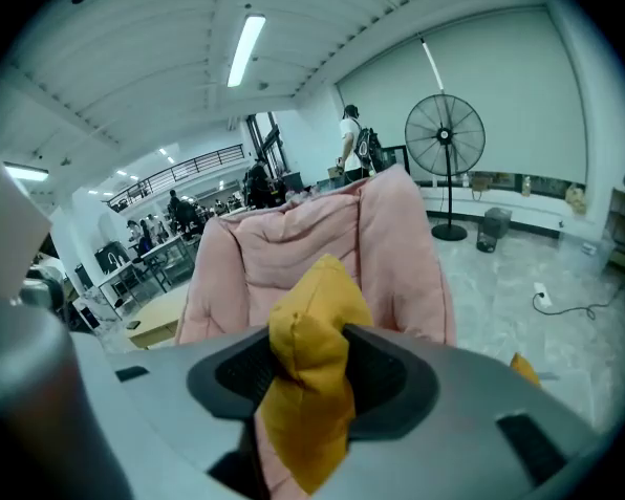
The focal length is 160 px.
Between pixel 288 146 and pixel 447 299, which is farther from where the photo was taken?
pixel 288 146

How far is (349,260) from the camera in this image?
37.2 centimetres

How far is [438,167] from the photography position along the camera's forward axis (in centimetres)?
122.3

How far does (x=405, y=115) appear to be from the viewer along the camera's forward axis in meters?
1.654

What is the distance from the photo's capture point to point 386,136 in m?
2.077

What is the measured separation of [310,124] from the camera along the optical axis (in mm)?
2915

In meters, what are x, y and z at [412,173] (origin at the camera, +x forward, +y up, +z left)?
(2.003, 1.150, -1.511)

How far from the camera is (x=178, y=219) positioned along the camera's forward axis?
2.947 meters

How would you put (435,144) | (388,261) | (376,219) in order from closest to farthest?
1. (388,261)
2. (376,219)
3. (435,144)

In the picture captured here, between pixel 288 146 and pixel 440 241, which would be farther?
pixel 288 146

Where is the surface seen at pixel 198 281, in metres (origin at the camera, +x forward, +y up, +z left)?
(0.408, -0.095, 0.341)

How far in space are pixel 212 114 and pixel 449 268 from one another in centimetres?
416.5

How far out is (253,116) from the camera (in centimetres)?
452.9

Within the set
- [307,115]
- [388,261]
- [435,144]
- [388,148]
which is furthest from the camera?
[307,115]

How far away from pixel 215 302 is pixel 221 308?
26 millimetres

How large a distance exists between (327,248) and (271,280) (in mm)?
187

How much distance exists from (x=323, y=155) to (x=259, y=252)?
11.276 feet

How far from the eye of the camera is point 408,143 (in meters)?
1.260

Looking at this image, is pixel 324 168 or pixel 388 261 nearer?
pixel 388 261

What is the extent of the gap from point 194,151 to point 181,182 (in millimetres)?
1154

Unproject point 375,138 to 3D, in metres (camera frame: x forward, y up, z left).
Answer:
(1.448, 1.219, -0.699)

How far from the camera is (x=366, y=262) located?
1.078ft

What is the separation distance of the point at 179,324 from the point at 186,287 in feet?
3.059
